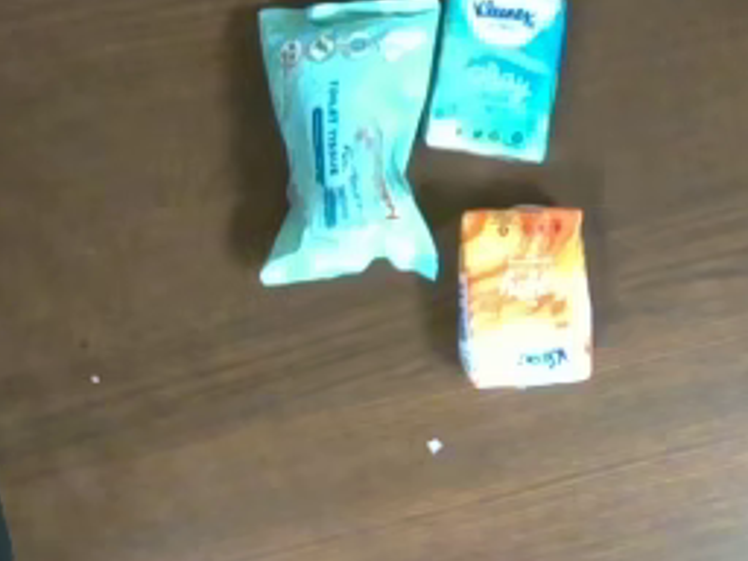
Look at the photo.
> Numbering the items starting from the image's right edge, which gets number 1, the teal pouch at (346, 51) or the orange packet at (527, 343)?
the orange packet
> When the teal pouch is spotted after the orange packet at (527, 343) during a straight side-to-side glance across the photo, toward which side, left or right, is the glance moving?
left
> Taking image rows numbered from the bottom, is the row of the teal pouch minus the row of the orange packet at (527, 343) positive or negative?
positive
> If this photo were rotated 180 degrees, which would then sit nearer the bottom edge, the teal pouch or the orange packet at (527, 343)?
the teal pouch
